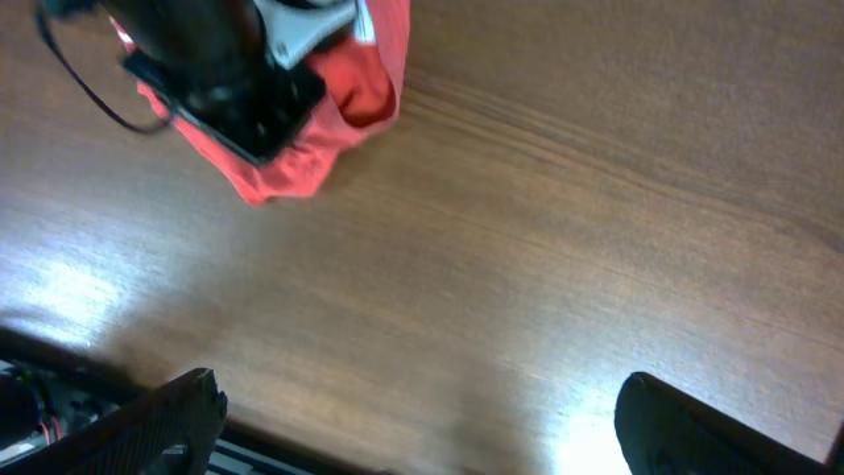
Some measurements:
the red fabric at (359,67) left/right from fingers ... left by 44 mm
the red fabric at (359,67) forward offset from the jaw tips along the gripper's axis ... 255 mm
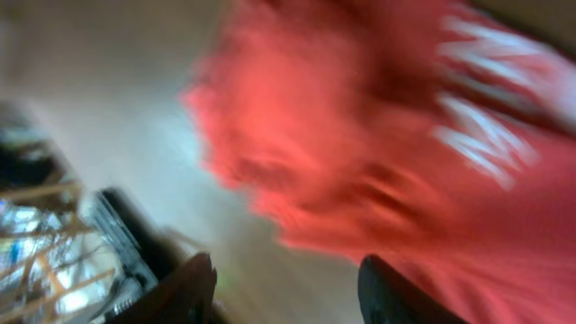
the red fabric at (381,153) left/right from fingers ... right by 65 mm
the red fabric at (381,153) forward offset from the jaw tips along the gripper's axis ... 113 mm
